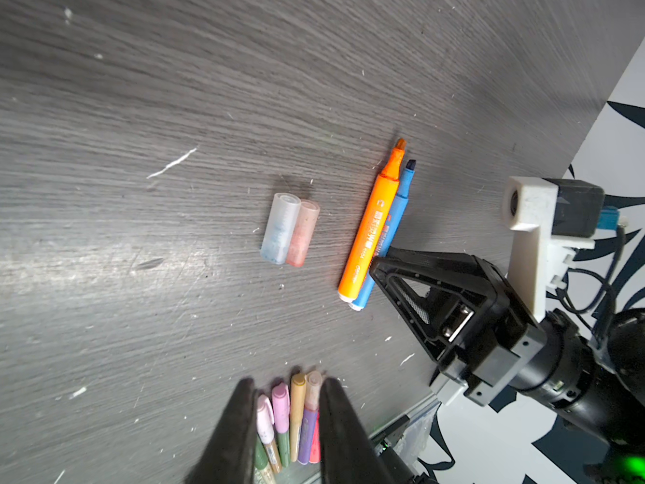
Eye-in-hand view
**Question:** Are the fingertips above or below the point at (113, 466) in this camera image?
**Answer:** above

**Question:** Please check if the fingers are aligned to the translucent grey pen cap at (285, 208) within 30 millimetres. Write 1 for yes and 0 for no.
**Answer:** 1

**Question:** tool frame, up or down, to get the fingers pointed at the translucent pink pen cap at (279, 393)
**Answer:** down

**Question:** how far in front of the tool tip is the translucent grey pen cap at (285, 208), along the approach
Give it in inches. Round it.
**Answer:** ~4 inches

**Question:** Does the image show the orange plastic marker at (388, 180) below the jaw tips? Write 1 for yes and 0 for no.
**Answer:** 0

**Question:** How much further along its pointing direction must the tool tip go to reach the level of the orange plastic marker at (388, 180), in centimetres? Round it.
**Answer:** ~14 centimetres

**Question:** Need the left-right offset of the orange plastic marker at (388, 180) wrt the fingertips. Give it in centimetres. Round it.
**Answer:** right: 7 centimetres

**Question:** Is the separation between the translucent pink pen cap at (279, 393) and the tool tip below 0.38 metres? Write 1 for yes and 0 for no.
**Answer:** 1

